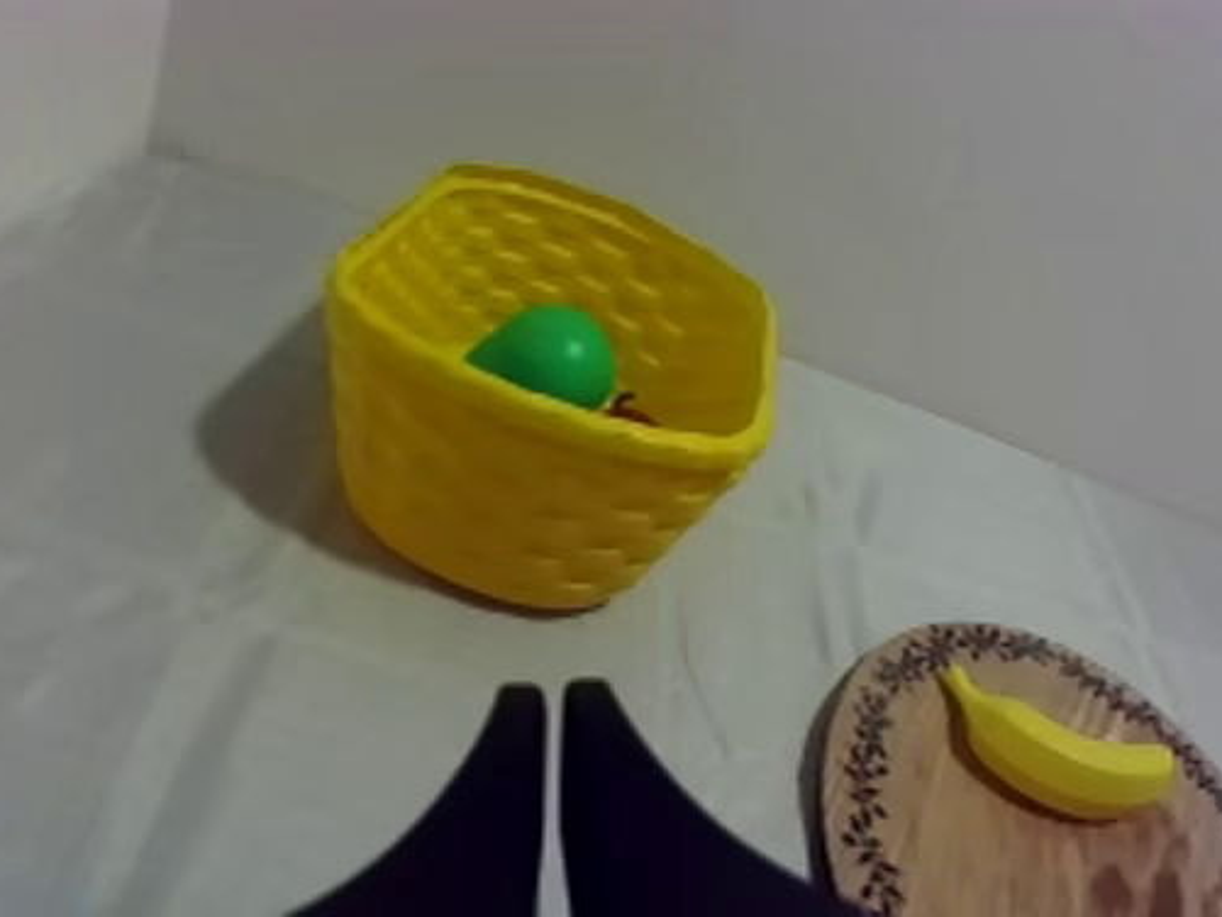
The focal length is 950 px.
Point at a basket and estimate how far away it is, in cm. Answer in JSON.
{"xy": [528, 491], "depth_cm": 34.3}
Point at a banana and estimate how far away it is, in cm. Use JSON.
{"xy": [1091, 779], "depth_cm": 36.6}
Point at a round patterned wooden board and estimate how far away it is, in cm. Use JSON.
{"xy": [945, 847], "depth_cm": 34.0}
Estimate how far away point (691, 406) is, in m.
0.473
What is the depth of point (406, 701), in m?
0.341
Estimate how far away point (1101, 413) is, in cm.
67.6
